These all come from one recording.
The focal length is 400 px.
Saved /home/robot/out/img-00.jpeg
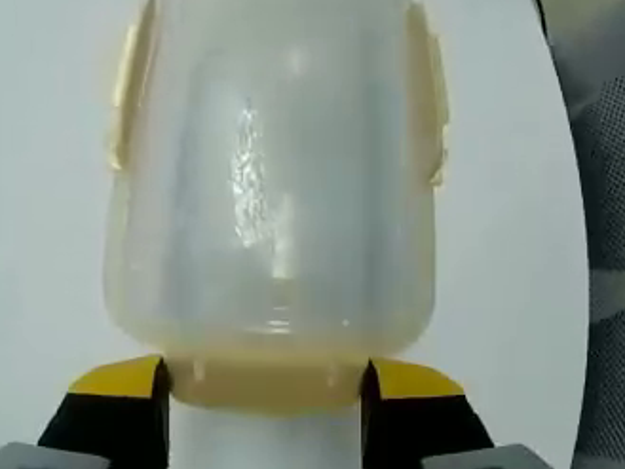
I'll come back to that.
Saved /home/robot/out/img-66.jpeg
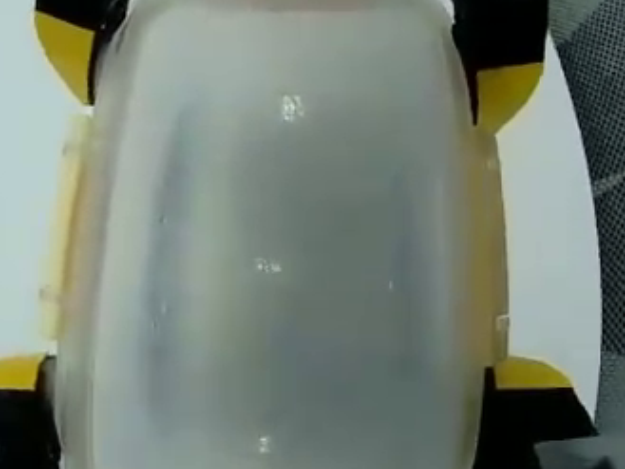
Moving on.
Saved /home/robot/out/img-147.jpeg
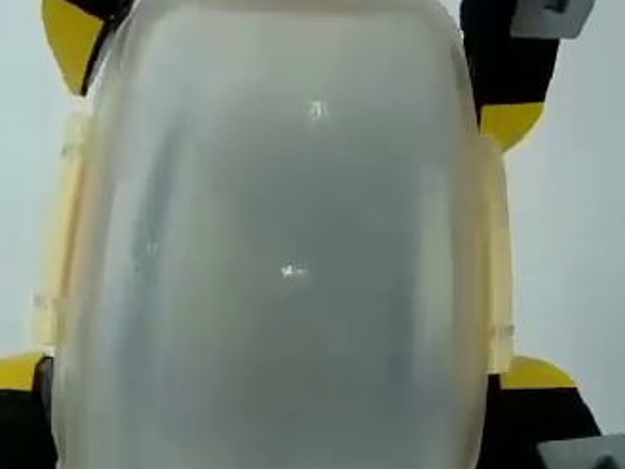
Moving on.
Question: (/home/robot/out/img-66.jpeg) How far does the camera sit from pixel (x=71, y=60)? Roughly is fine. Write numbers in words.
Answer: one hundred one millimetres

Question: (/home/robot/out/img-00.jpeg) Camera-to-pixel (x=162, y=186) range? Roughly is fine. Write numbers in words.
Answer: one hundred seventy-one millimetres

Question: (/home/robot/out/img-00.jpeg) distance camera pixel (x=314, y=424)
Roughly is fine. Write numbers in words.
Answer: one hundred ninety millimetres

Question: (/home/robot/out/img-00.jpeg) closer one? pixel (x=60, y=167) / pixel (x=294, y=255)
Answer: pixel (x=294, y=255)

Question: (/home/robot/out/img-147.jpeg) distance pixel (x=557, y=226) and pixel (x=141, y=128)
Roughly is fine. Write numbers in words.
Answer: one hundred eighty-seven millimetres

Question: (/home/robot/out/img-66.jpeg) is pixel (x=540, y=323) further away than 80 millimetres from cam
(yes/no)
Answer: yes

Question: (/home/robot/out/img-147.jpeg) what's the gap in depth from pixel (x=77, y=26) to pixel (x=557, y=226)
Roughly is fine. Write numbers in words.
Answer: eighty-five millimetres

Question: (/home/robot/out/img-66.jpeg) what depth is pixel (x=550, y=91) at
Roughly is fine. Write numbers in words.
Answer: one hundred eighty-two millimetres

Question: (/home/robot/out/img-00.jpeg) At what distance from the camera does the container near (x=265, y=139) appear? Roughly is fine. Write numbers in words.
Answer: one hundred seventy-eight millimetres

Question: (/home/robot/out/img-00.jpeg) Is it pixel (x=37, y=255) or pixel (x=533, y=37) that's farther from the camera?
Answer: pixel (x=533, y=37)

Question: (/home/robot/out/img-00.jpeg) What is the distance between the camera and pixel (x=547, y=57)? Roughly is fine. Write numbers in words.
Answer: two hundred thirty-eight millimetres

